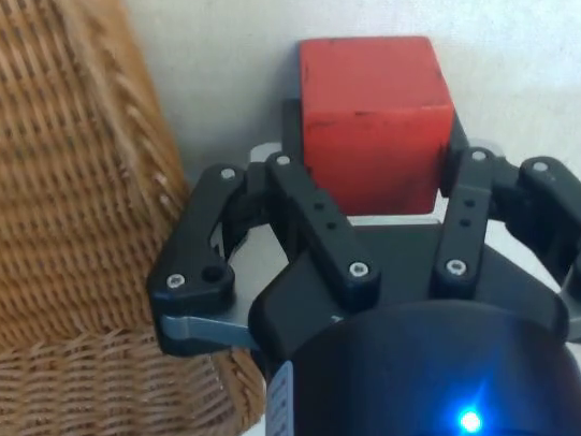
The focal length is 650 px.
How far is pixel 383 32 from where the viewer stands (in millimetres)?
239

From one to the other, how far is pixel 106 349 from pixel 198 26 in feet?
0.60

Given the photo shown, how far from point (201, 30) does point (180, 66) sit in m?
0.02

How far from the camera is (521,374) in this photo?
0.11m

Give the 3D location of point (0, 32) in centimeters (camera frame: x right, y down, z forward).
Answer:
(-9.9, -6.3, 22.5)

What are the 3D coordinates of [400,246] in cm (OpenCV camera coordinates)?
(2.5, 0.7, 15.2)

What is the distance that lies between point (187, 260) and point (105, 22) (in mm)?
64

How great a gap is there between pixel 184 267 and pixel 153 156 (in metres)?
0.05

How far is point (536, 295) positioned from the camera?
136mm

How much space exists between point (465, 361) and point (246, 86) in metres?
0.17

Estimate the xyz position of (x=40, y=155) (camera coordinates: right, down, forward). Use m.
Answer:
(-0.099, -0.025, 0.260)

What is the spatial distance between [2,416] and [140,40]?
0.21 m

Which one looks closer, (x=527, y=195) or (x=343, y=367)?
(x=343, y=367)

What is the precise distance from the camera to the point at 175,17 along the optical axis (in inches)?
9.10

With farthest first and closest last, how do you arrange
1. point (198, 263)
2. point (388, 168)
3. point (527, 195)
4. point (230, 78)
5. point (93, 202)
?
point (93, 202), point (230, 78), point (388, 168), point (527, 195), point (198, 263)

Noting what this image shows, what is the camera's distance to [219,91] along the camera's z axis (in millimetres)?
253

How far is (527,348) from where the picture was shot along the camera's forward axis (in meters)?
0.11

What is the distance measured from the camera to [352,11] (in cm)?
23.3

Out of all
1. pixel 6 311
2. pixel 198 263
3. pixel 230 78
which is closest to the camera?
pixel 198 263

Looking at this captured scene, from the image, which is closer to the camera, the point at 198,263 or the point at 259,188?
the point at 198,263

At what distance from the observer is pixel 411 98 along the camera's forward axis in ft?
0.68

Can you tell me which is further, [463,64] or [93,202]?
[93,202]

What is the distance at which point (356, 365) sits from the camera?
0.11m
